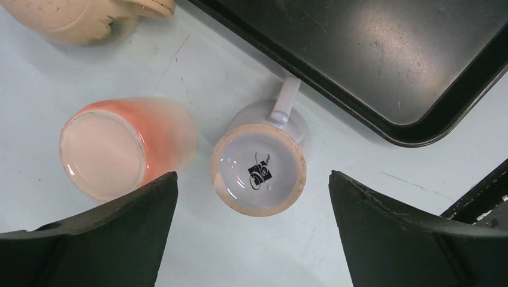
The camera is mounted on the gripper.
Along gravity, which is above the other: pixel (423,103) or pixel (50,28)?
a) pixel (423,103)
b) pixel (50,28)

b

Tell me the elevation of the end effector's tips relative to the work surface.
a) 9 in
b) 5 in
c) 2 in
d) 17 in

b

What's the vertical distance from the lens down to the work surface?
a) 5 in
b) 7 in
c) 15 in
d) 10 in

d

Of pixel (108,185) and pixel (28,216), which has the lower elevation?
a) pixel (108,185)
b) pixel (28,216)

b

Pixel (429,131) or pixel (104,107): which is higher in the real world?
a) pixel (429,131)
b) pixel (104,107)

b

